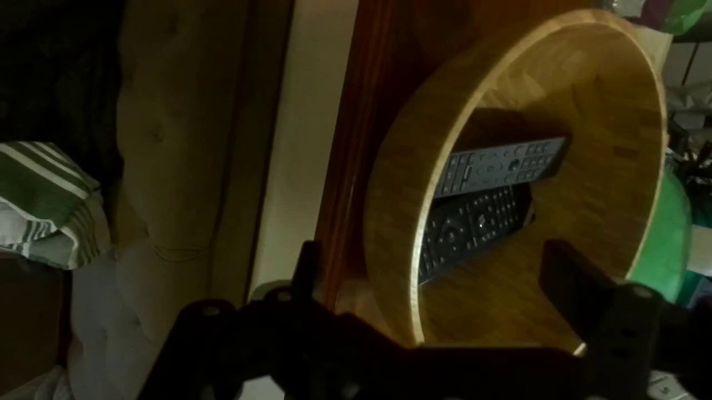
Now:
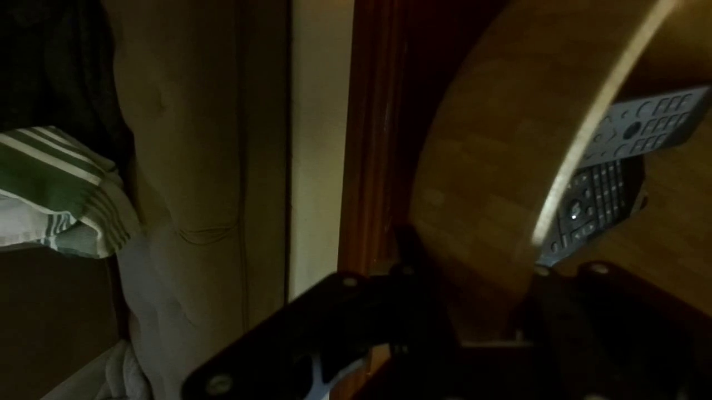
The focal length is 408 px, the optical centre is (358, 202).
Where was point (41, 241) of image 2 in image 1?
[13, 247]
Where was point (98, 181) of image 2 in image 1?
[85, 195]
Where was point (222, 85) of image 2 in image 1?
[217, 127]
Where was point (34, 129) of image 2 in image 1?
[34, 143]
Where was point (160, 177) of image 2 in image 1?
[144, 199]
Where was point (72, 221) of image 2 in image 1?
[52, 229]
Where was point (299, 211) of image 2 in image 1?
[265, 244]
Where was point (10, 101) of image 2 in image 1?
[17, 117]
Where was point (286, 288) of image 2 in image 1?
hidden
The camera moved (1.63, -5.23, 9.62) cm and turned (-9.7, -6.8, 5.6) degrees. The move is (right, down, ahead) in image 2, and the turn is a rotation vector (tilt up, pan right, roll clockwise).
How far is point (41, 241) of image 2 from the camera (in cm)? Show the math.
Match in image 1: (13, 247)
Lens distortion: small
Corrected for the turn = (13, 247) rotated by (9.7, 6.8, -5.6) degrees = (94, 205)
Parallax in x = 94 - 41 = 53 px
Pixels from centre = 94 - 358 = -264 px
Depth = (focal length * move right - pixels from centre * move ahead) / parallax = (408 * 1.63 - (-264) * 9.62) / 53 = (665.04 - (-2539.68)) / 53 = 3204.72 / 53 = 60.5 cm
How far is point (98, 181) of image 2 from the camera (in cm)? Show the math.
Match in image 1: (85, 195)
Lens distortion: small
Corrected for the turn = (85, 195) rotated by (9.7, 6.8, -5.6) degrees = (145, 151)
Parallax in x = 145 - 98 = 47 px
Pixels from centre = 145 - 358 = -213 px
Depth = (focal length * move right - pixels from centre * move ahead) / parallax = (408 * 1.63 - (-213) * 9.62) / 47 = (665.04 - (-2049.06)) / 47 = 2714.1 / 47 = 57.7 cm
